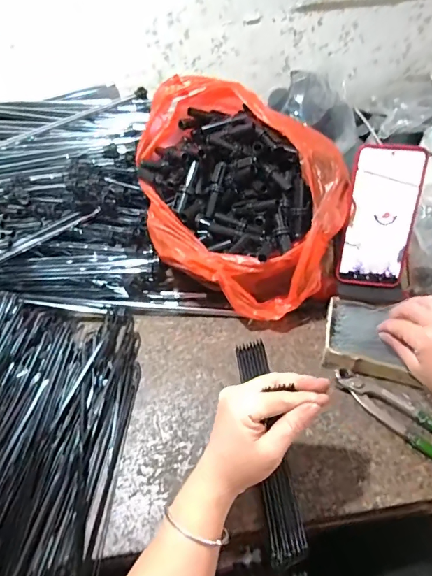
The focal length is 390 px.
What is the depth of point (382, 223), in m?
0.457
